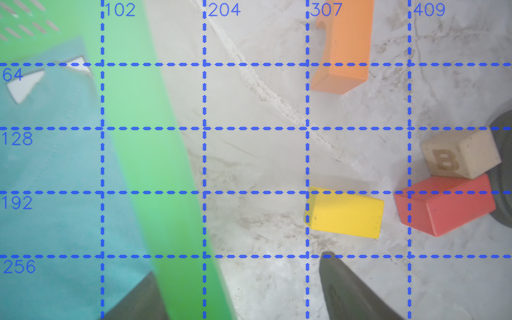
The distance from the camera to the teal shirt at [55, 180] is 11.5 centimeters.
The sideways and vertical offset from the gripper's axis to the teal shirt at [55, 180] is 12.7 centimeters to the left and 2.5 centimeters up.
